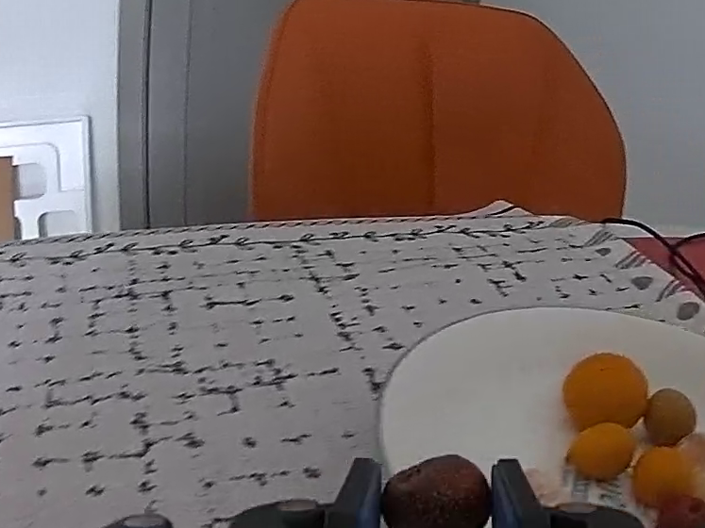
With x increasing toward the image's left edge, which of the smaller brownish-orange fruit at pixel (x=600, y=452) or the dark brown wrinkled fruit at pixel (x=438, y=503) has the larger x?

The dark brown wrinkled fruit.

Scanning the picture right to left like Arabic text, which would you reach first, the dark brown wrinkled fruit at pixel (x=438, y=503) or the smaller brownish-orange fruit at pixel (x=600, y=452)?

The smaller brownish-orange fruit.

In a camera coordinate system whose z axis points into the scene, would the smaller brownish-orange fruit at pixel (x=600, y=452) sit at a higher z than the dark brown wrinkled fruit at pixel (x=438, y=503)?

Yes.

